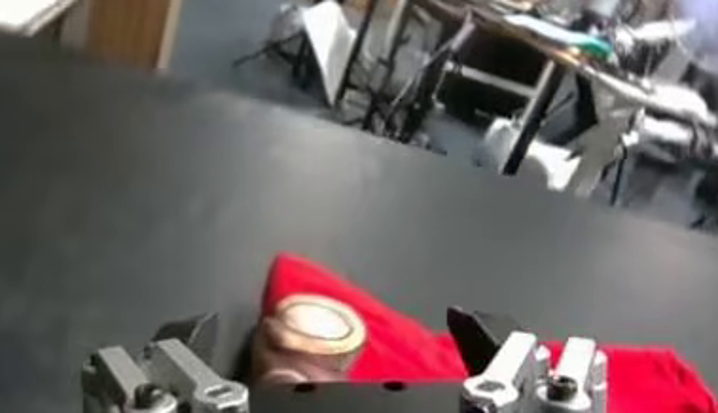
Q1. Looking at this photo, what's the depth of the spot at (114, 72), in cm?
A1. Close to 53 centimeters.

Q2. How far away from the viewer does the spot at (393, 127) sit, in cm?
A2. 267 centimeters.

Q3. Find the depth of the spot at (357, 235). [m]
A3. Its depth is about 0.44 meters.

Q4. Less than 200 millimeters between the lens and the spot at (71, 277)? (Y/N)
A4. N.

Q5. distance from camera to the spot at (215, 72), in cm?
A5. Looks like 308 centimeters.

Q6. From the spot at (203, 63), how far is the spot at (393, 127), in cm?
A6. roughly 113 centimeters

